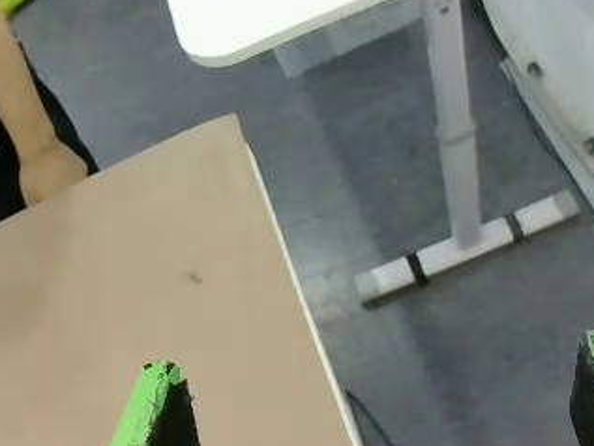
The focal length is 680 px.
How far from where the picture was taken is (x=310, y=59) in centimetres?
190.5

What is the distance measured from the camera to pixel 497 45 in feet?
5.942

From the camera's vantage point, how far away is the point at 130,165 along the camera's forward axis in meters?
0.673

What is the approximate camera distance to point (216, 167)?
0.630 metres

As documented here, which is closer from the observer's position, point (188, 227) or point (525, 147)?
point (188, 227)

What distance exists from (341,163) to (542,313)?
643 mm

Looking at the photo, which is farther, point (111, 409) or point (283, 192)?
point (283, 192)

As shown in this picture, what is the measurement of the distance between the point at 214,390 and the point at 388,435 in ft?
3.067

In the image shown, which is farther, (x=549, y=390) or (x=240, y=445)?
(x=549, y=390)

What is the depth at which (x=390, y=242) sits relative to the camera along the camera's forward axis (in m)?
1.576

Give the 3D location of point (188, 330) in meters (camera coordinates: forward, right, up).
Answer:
(0.537, -0.087, -0.086)

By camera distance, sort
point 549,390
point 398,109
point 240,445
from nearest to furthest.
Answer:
point 240,445
point 549,390
point 398,109

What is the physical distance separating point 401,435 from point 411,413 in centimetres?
5.1

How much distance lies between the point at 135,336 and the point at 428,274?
3.345 feet

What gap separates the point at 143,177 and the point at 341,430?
13.00 inches

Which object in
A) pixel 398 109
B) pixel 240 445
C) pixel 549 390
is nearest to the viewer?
pixel 240 445

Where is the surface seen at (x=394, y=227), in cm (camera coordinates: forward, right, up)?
(159.4, 22.9, -1.1)

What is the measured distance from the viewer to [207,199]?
0.611 meters

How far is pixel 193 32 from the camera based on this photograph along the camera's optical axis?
0.665 metres

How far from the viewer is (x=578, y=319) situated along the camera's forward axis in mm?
1361

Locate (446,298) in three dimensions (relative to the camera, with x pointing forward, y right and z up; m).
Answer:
(1.470, 0.329, -0.167)

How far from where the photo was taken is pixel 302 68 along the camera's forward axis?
1929 millimetres

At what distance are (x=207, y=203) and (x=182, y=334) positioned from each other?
129 millimetres
